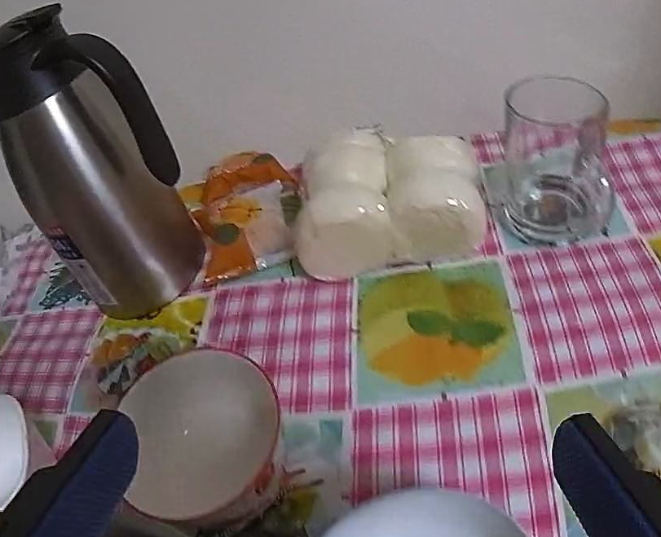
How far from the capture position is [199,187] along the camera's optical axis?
21.62 inches

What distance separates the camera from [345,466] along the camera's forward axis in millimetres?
295

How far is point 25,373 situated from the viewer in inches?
16.12

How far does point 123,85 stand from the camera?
0.976 ft

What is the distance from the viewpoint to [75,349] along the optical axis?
421mm

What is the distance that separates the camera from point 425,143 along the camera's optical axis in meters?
0.384

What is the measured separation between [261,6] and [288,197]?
0.194m

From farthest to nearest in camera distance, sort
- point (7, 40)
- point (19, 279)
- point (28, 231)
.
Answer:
1. point (28, 231)
2. point (19, 279)
3. point (7, 40)

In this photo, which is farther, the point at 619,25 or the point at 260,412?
the point at 619,25

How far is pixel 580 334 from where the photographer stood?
31.3 cm

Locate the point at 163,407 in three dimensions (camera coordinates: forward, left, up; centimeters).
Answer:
(30.7, 11.0, -9.1)

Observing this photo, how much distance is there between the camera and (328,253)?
377mm

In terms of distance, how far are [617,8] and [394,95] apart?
26.6 centimetres

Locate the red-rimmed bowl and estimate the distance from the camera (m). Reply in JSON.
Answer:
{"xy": [202, 435], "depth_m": 0.314}

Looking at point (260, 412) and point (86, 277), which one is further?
point (86, 277)

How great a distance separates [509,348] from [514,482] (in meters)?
0.095

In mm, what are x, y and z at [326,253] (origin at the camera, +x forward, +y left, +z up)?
(377, 3, 12)

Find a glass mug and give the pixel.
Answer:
[557, 162]

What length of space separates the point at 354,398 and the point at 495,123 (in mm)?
351
